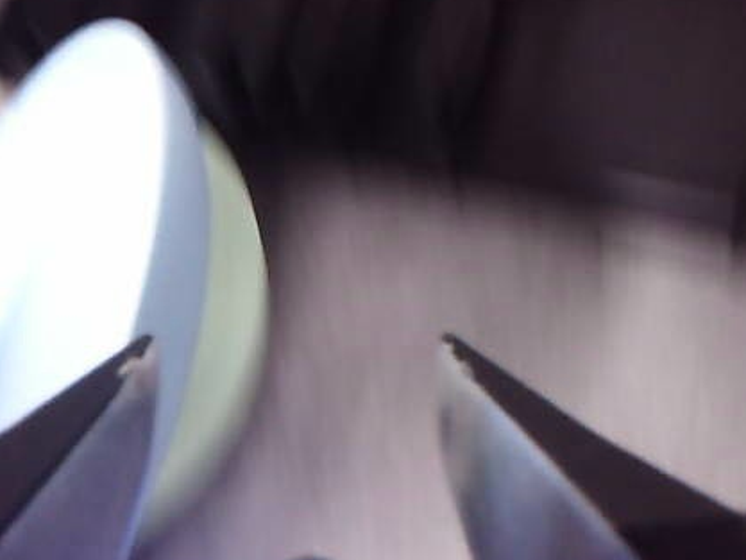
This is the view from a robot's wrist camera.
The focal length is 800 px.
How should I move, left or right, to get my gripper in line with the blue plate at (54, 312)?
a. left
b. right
a.
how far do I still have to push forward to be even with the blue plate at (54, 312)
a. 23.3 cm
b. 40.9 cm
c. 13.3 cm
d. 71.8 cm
c.
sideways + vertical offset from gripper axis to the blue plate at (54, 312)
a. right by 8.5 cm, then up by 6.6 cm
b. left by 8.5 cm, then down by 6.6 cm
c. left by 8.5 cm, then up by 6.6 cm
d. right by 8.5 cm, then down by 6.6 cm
b.
